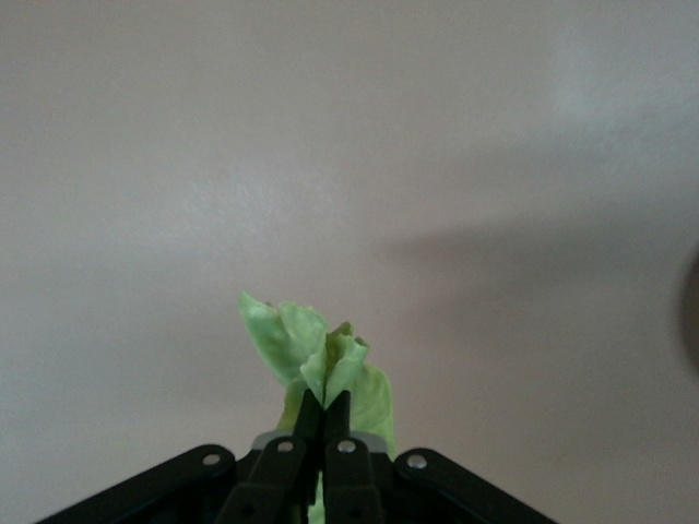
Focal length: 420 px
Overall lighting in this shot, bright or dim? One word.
Dim

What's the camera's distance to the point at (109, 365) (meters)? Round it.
From where the picture was taken, the point at (109, 365) is about 0.41 m away.

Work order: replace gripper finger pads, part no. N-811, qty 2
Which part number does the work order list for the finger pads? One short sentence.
The work order lists part number N-811.

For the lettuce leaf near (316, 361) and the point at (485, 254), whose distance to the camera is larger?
Looking at the lettuce leaf near (316, 361) and the point at (485, 254), the one further back is the point at (485, 254).

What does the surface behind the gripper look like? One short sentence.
It's a plain greyish surface with a soft sheen and some faint shadows.

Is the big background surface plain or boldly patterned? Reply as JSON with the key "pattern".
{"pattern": "plain"}

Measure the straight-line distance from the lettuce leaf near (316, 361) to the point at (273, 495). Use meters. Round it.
A straight line from the lettuce leaf near (316, 361) to the point at (273, 495) would be 0.06 m long.

